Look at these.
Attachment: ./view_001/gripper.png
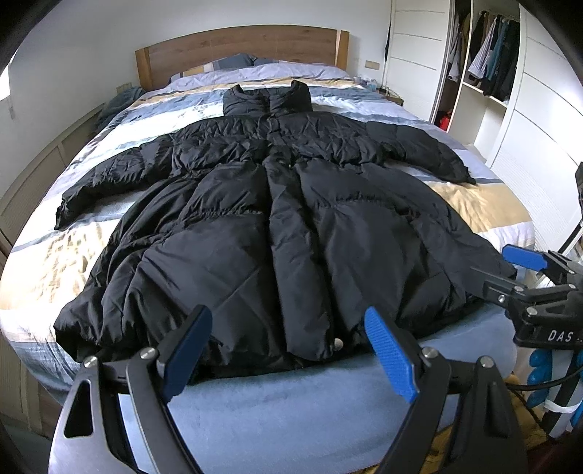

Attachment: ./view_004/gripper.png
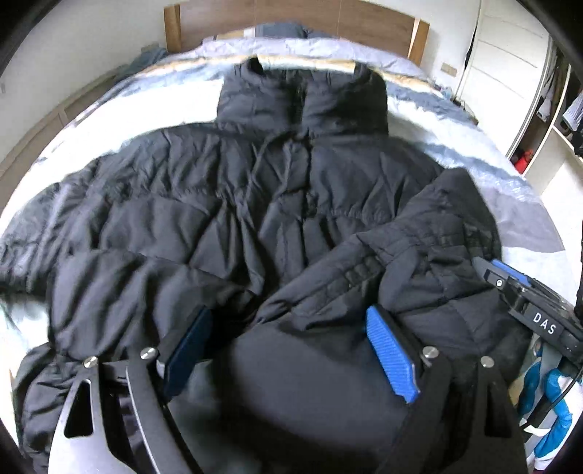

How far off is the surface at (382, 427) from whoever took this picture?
2.6 inches

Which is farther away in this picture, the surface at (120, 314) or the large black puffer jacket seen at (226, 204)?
the large black puffer jacket seen at (226, 204)

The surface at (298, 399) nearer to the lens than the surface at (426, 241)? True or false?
true

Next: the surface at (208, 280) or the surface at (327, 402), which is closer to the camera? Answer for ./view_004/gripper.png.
the surface at (327, 402)

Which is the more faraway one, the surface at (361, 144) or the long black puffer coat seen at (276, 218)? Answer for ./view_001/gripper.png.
the surface at (361, 144)

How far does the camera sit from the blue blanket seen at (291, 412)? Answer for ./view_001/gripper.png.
7.1 inches

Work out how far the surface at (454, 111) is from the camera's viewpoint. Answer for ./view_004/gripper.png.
25.1 inches

